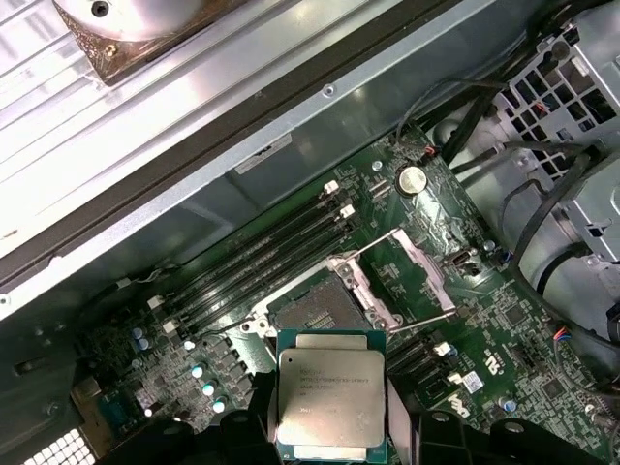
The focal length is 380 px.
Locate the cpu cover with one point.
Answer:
(416, 254)

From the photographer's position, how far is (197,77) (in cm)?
31.7

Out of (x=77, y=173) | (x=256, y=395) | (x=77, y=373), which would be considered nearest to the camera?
(x=256, y=395)

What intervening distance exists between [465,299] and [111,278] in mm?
237

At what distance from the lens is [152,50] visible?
31.2cm

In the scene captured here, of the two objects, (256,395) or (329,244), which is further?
(329,244)

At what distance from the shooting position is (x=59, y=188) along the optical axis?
31.2cm

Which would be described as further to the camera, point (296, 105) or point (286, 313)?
point (286, 313)

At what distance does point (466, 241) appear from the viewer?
28.2cm

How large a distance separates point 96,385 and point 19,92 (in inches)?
9.94

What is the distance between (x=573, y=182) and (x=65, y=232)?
24.5 centimetres

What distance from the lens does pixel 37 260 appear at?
13.5 centimetres

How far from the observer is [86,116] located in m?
0.317

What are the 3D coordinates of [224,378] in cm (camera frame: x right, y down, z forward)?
(-6.2, 10.2, 27.7)

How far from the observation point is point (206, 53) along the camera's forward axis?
1.046ft

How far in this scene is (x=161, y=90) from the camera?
0.317 metres

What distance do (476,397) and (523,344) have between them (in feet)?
0.170

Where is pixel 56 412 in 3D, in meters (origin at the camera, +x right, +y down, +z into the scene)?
(-0.145, 0.100, 0.217)
